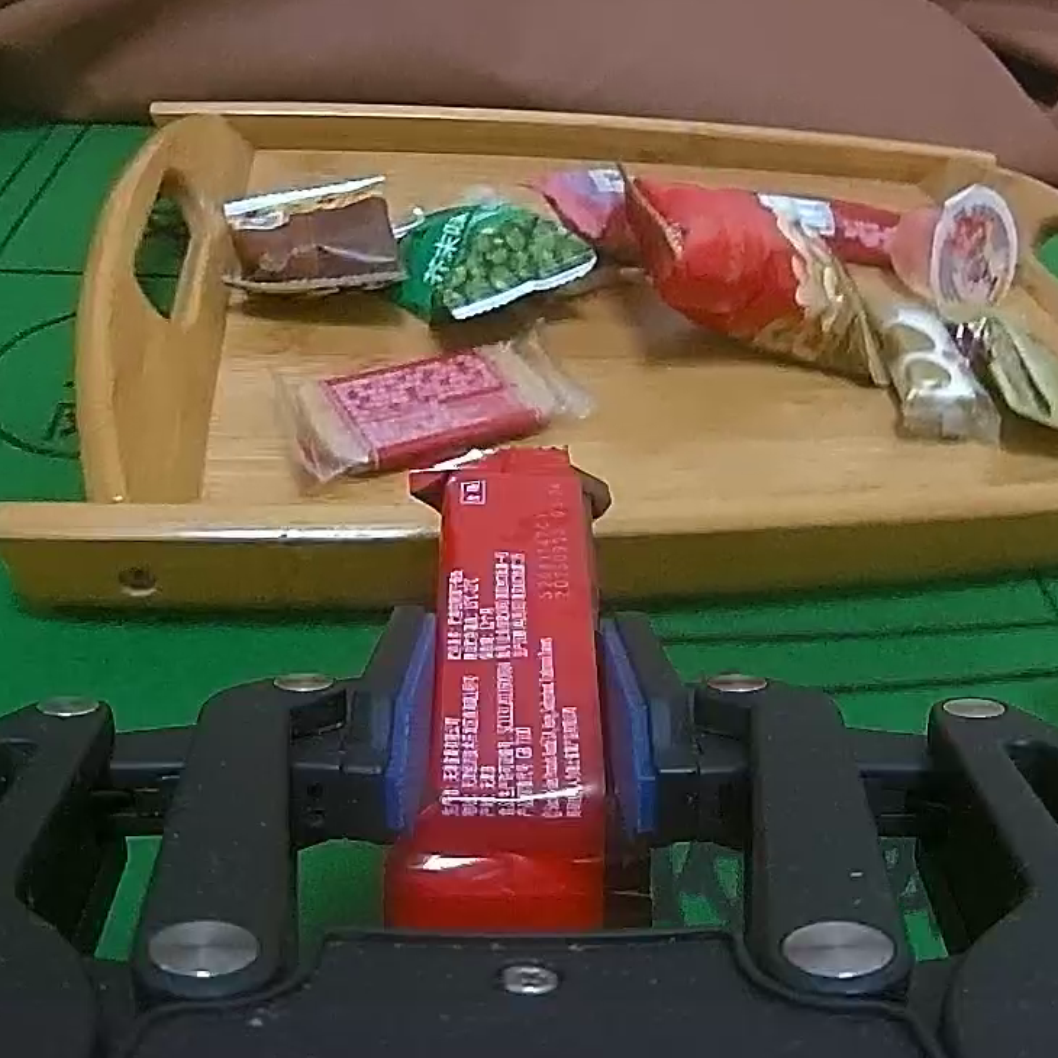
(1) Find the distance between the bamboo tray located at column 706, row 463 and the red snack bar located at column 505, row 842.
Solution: About 18.3 centimeters.
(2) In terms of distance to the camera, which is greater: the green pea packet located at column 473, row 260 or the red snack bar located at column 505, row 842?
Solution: The green pea packet.
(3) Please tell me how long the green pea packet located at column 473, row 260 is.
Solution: About 5.0 centimeters.
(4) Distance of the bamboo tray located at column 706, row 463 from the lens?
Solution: About 28.0 centimeters.
